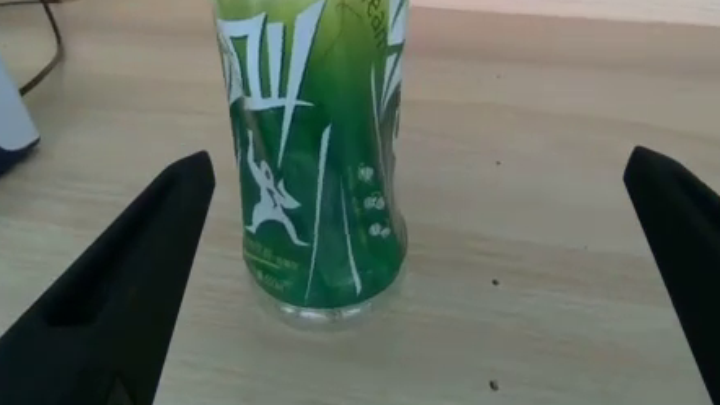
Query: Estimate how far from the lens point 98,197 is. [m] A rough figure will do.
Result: 0.30 metres
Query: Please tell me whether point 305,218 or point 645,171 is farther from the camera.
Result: Point 305,218
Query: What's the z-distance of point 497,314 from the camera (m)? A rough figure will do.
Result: 0.23 metres
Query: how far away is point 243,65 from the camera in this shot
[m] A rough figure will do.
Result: 0.16 metres
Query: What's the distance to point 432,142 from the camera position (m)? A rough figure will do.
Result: 0.34 metres
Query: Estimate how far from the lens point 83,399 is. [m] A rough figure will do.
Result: 0.07 metres
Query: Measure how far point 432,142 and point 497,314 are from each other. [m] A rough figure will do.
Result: 0.14 metres
